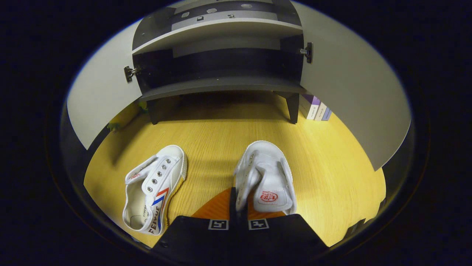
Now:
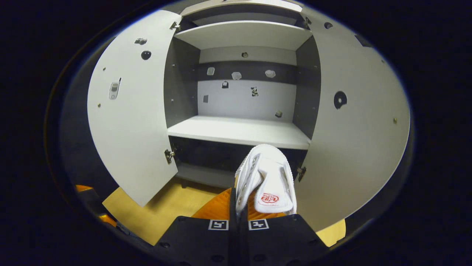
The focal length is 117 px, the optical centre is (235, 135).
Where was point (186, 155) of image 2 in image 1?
[155, 79]
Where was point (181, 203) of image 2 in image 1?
[148, 142]
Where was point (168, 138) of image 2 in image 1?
[132, 57]
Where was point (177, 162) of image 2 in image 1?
[142, 86]
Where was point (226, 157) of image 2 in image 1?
[204, 74]
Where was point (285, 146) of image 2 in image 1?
[272, 19]
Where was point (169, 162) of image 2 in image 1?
[128, 81]
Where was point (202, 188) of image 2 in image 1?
[177, 119]
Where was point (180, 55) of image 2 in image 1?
out of view
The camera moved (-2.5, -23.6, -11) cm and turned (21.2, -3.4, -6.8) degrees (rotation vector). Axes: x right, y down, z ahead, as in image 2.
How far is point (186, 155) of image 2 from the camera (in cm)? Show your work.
Same point in image 1: (155, 79)
Lens distortion: too large to triangulate
Depth ≈ 52.7 cm
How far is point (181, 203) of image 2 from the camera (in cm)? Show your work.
Same point in image 1: (148, 142)
Lens distortion: too large to triangulate
Depth ≈ 40.2 cm
